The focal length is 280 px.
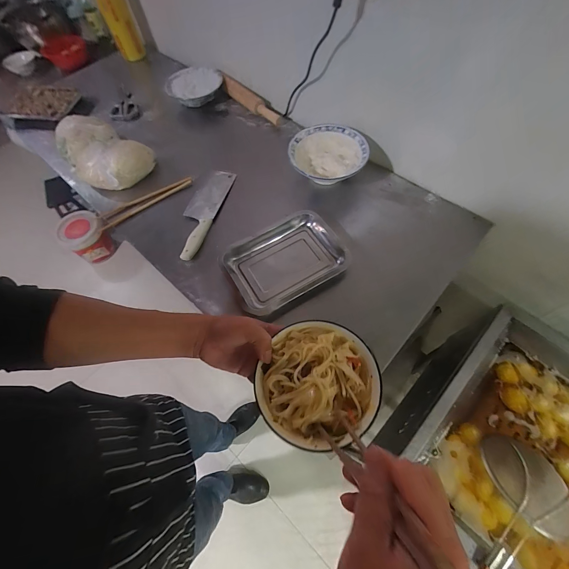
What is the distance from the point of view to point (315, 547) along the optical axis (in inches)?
41.39

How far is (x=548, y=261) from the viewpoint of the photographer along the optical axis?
772mm

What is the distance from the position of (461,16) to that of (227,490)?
1.52 m

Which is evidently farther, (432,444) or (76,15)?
(76,15)

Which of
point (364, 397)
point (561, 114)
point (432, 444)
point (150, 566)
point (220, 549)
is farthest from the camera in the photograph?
point (220, 549)

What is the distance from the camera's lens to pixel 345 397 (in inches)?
13.36

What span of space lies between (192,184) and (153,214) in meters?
0.13

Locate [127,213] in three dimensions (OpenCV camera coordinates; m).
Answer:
(-0.399, -0.181, 0.721)

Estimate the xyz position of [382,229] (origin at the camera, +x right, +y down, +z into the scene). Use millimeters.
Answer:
(258, -144, 747)

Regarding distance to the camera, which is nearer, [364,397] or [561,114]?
[364,397]

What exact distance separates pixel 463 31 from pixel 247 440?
4.979 ft

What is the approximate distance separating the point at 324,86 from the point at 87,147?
64.7 cm

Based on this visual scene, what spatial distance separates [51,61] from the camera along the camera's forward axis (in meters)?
1.06

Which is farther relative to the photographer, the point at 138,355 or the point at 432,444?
the point at 432,444

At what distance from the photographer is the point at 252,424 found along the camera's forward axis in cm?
122.1

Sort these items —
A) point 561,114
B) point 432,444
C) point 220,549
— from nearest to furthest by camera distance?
point 432,444, point 561,114, point 220,549

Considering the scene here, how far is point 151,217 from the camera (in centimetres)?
72.8

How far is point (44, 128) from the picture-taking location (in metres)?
0.84

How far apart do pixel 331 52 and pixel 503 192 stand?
87.4 cm

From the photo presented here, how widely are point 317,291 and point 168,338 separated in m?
0.34

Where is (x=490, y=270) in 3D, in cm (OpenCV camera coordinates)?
(62.5, -4.1, 86.2)

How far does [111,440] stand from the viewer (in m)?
0.39

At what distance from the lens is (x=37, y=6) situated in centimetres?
106.3
